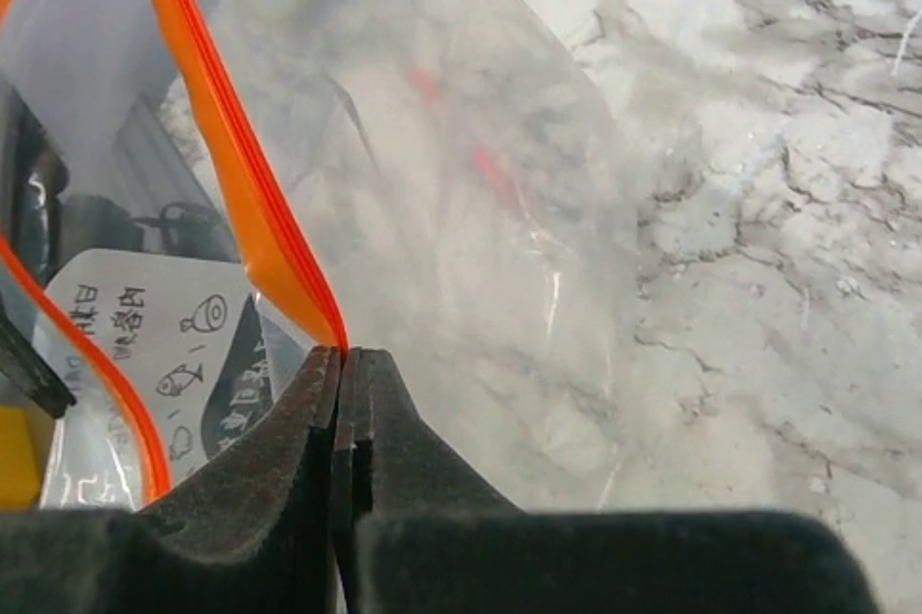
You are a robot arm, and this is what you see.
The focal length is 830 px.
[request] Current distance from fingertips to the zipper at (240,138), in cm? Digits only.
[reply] 4.4
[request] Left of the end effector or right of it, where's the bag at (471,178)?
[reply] right
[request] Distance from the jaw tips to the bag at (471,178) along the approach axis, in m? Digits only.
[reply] 0.243
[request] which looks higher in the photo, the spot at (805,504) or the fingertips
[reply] the fingertips
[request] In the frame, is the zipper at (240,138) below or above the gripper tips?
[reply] above
